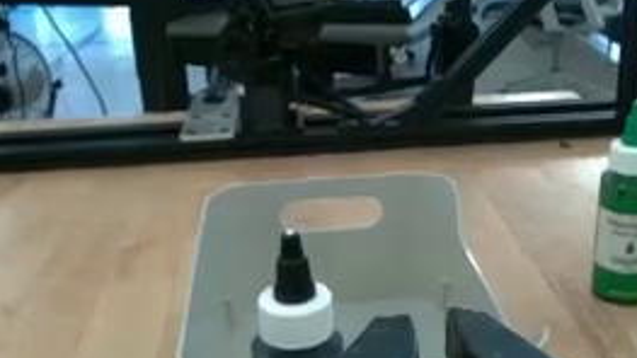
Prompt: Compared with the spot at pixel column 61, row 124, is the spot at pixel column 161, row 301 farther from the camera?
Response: No.

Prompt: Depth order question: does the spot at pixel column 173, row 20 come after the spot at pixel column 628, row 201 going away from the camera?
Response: Yes.

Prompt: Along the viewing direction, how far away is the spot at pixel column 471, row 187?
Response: Maybe 65.9 centimetres.

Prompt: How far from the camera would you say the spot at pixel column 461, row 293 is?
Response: Roughly 41.8 centimetres from the viewpoint.

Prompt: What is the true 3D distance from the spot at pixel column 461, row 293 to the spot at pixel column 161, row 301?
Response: ~19.7 centimetres

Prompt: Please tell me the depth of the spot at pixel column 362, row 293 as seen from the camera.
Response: Estimated at 47.4 centimetres.

